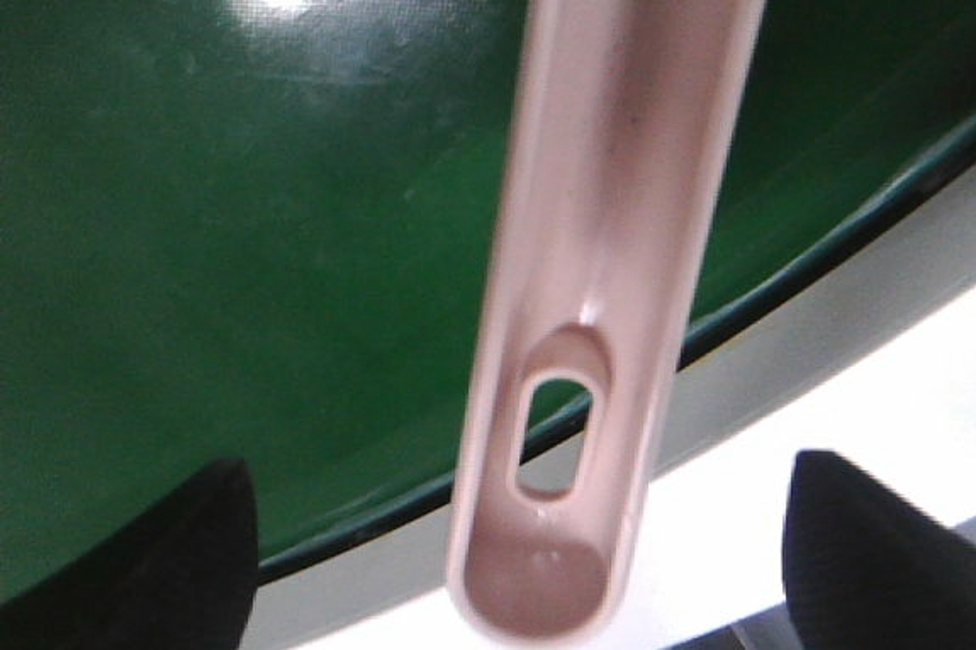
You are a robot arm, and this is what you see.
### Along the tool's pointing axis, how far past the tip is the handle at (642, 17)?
The remaining forward travel before the fingers are even with the handle at (642, 17) is 21 mm.

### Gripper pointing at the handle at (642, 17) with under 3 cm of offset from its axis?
nope

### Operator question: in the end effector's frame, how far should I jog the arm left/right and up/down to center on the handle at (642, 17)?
To center the handle at (642, 17) on the tool axis, the gripper moves 17 mm right and 66 mm up.

